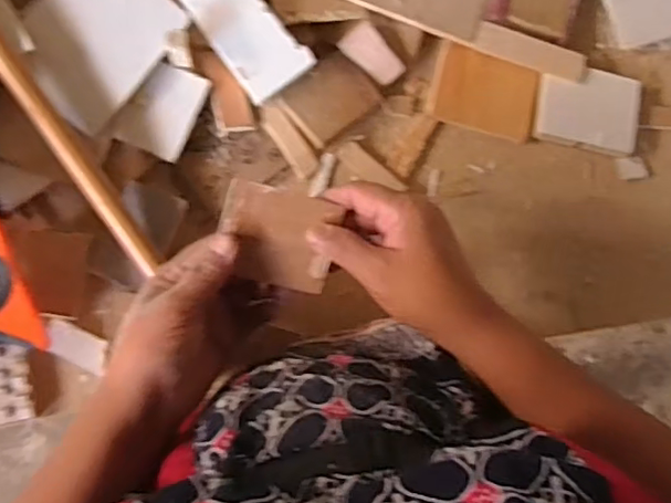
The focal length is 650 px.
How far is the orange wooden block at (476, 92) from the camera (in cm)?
52.7
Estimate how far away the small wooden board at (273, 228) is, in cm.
41.7
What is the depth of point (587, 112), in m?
0.529
